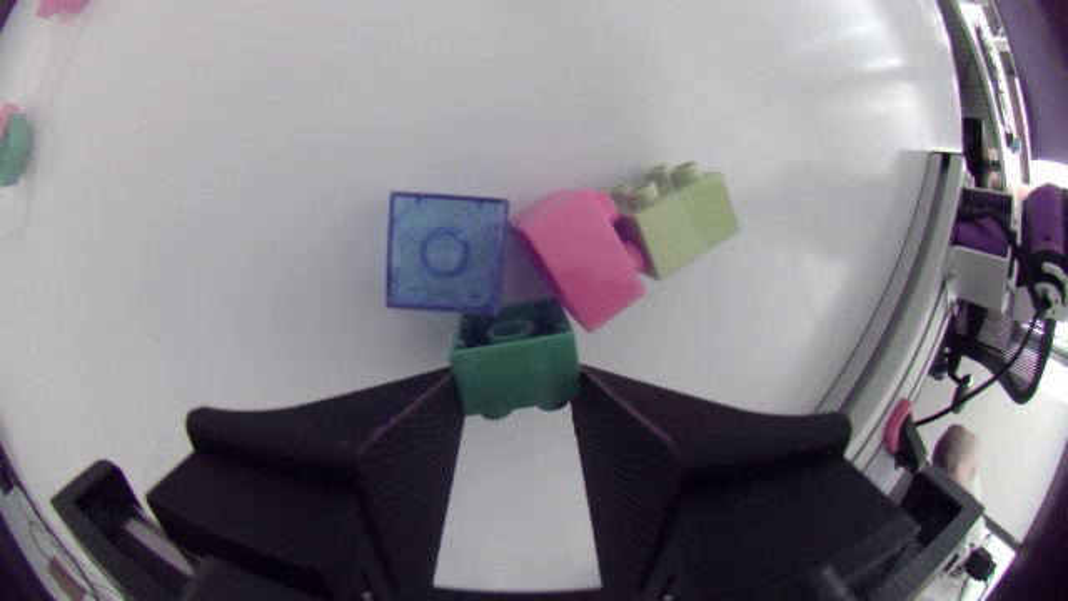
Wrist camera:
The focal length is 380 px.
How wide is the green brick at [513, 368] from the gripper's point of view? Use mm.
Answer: Edge to edge, the green brick at [513, 368] spans 31 mm.
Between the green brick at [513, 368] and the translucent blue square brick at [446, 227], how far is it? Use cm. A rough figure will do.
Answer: The distance of the translucent blue square brick at [446, 227] from the green brick at [513, 368] is about 4 cm.
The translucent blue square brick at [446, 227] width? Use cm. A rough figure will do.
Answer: From the image, the width of the translucent blue square brick at [446, 227] is estimated at 3 cm.
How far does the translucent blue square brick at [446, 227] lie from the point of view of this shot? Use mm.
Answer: The z-distance from the camera to the translucent blue square brick at [446, 227] is 96 mm.
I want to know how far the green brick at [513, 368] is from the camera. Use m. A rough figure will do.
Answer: Along the camera's viewing axis, the green brick at [513, 368] is 0.09 m out.
